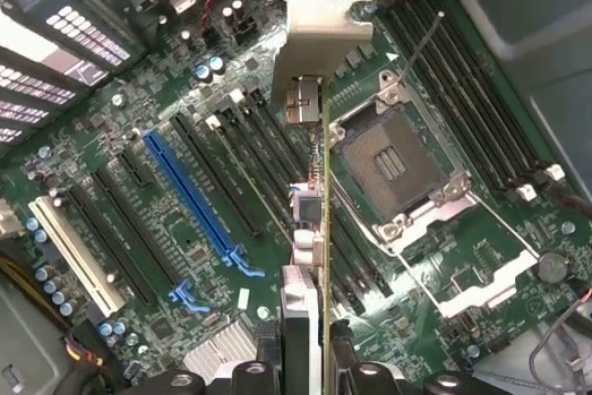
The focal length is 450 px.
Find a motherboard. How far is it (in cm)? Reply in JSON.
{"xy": [157, 200], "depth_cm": 28.6}
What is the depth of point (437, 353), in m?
0.29
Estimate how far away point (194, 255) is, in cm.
28.7
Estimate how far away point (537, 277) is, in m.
0.29
